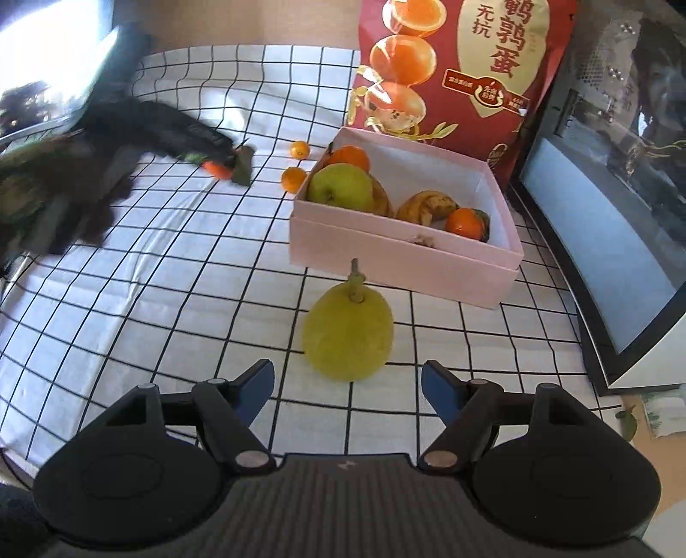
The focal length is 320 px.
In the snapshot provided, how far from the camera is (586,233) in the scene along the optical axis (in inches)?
10.52

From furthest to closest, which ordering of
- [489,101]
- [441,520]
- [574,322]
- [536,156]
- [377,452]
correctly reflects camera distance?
[536,156], [489,101], [574,322], [377,452], [441,520]

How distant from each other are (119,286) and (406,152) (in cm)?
35.4

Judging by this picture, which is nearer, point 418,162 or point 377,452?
point 377,452

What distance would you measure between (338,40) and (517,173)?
33.8cm

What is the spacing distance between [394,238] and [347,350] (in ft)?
0.340

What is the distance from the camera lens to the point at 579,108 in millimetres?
316

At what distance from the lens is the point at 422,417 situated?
200mm

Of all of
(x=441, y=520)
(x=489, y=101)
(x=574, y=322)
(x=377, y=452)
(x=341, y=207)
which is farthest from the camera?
(x=489, y=101)

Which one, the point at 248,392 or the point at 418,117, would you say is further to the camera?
the point at 418,117

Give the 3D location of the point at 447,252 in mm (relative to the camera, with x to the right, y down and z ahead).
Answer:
(78, -30, 242)

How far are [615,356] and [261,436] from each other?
28.7cm

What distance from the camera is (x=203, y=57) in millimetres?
386

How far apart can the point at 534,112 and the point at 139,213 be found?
514mm

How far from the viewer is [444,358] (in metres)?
0.235

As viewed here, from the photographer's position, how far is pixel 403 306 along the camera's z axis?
266mm

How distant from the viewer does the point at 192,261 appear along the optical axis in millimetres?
271

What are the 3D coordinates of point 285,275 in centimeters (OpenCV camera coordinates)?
(-5.3, -1.3, 27.3)

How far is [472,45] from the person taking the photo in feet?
0.896

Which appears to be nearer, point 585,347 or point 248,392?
point 248,392

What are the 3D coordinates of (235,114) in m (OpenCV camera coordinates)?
(-0.164, -0.258, 0.399)

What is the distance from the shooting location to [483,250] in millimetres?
236

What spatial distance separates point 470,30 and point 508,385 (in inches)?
15.02
